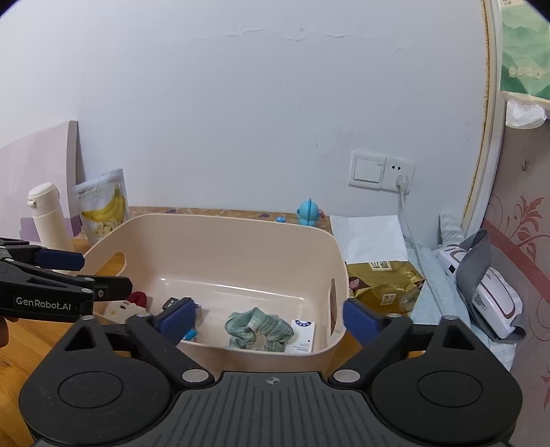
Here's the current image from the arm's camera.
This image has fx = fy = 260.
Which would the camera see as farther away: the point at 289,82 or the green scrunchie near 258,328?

The point at 289,82, it's more distant.

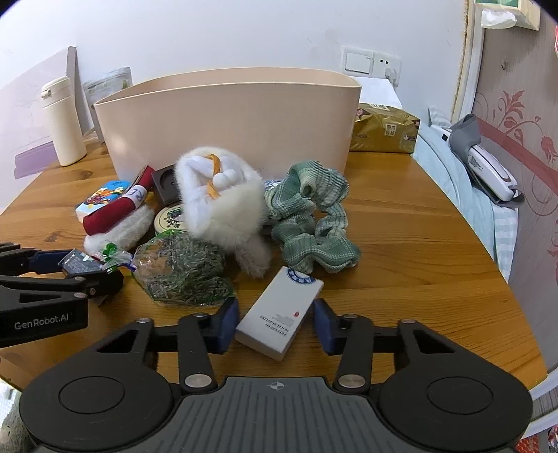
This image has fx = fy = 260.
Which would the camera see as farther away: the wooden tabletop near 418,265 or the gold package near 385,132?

The gold package, it's more distant.

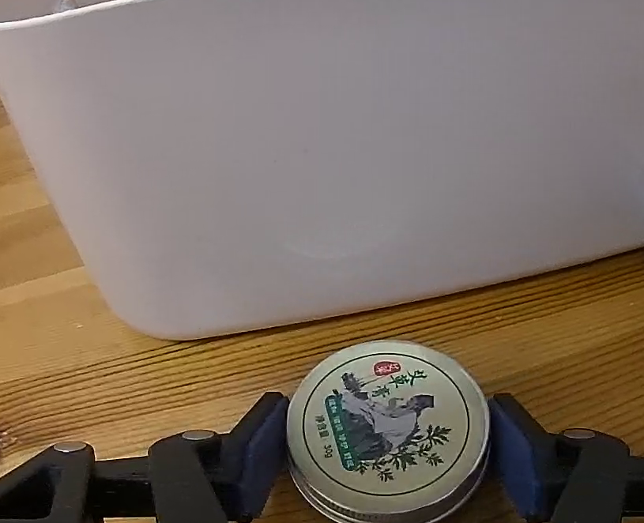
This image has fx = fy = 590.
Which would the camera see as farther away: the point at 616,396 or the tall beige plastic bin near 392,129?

The point at 616,396, it's more distant.

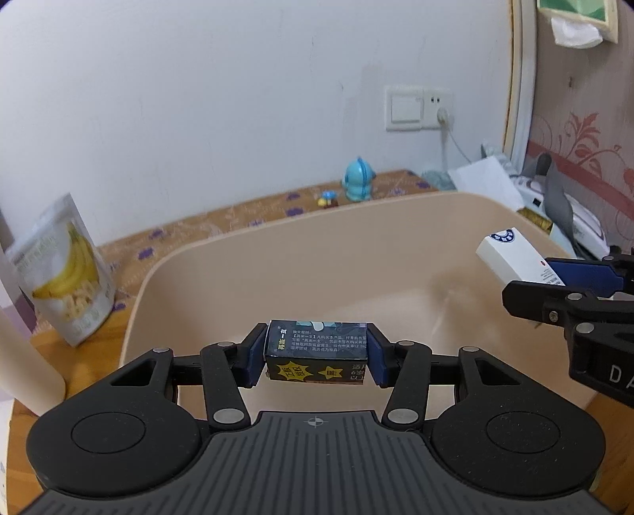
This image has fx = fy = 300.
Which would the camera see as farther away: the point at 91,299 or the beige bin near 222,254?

The point at 91,299, it's more distant.

